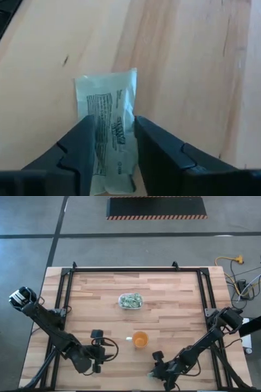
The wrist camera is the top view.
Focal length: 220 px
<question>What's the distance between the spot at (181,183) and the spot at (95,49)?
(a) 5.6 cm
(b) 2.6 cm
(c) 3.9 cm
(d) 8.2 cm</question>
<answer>d</answer>
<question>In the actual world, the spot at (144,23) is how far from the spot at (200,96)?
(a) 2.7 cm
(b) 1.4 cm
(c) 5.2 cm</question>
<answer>c</answer>
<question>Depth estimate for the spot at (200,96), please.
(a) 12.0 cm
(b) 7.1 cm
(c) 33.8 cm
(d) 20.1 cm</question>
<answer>a</answer>
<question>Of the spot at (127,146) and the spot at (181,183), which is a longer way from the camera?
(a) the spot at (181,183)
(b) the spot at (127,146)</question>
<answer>b</answer>
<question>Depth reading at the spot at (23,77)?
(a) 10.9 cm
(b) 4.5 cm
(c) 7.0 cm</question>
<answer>a</answer>
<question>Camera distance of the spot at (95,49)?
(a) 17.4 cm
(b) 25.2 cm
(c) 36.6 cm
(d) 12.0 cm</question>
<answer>d</answer>
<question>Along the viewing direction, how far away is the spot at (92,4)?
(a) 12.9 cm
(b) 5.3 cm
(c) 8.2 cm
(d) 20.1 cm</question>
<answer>a</answer>
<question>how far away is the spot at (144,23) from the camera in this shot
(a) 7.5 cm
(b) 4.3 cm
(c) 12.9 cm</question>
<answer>c</answer>
